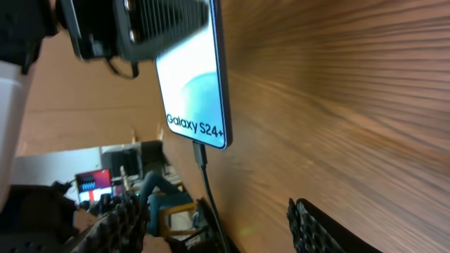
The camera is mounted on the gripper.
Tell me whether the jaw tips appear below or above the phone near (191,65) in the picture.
Below

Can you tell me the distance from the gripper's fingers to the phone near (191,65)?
Approx. 9.9 cm

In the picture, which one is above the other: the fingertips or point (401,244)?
The fingertips

